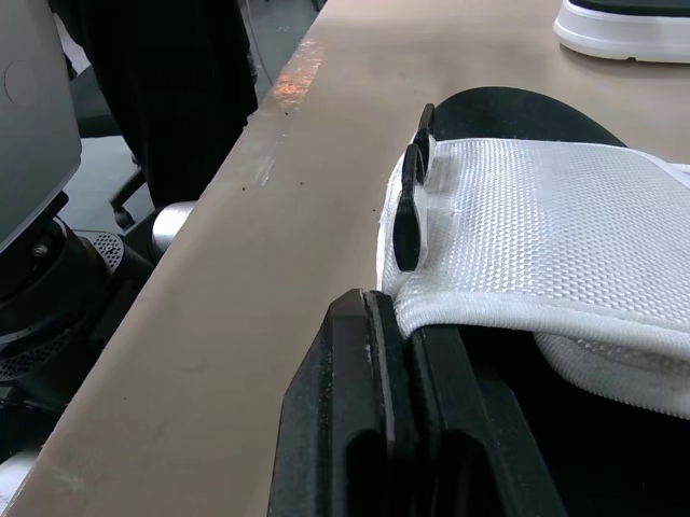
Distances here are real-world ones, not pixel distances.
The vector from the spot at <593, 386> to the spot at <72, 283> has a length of 33.2 centimetres.
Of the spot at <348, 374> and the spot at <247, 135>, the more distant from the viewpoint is the spot at <247, 135>.
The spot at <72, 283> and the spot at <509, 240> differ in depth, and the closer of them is the spot at <509, 240>.
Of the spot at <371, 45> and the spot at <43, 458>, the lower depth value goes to the spot at <43, 458>.
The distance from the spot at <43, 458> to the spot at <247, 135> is 17.6 centimetres.
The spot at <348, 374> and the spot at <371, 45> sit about 29.5 centimetres from each other.
